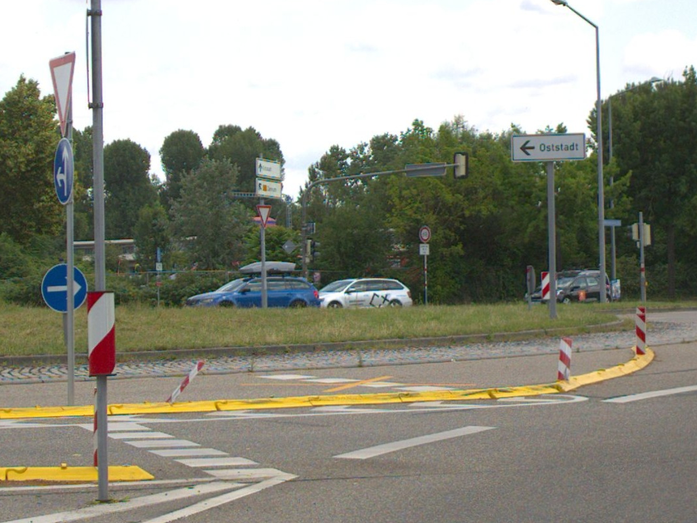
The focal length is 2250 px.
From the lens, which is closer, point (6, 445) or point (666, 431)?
point (6, 445)

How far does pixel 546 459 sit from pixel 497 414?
12.7 ft

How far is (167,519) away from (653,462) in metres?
4.78

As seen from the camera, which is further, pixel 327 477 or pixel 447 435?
pixel 447 435

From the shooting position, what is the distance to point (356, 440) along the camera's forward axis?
17.5m

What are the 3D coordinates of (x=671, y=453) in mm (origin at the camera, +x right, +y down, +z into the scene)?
(2391, 1412, 16763)

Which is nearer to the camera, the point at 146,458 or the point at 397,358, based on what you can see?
the point at 146,458

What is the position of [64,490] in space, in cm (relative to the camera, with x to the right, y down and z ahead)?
(-175, 140, 1384)

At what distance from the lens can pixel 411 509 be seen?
43.7ft

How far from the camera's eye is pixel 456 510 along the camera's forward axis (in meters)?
13.2

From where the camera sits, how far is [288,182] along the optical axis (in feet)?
230

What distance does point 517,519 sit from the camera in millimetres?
12832

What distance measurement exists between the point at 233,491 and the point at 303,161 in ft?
188

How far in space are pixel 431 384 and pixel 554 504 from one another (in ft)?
33.5

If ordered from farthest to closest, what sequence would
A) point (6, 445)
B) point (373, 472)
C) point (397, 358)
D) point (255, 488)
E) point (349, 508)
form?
point (397, 358)
point (6, 445)
point (373, 472)
point (255, 488)
point (349, 508)

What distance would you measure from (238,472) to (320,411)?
538 centimetres

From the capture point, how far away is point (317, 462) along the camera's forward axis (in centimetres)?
1574

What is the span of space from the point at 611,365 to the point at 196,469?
41.1 feet

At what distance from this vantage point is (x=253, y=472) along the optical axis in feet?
49.4

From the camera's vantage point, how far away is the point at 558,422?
19.3 m

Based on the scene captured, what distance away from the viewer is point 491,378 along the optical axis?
24.8 metres

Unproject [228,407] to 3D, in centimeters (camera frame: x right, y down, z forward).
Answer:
(-106, 129, 2006)

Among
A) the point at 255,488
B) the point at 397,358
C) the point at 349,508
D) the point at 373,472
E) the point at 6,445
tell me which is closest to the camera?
the point at 349,508
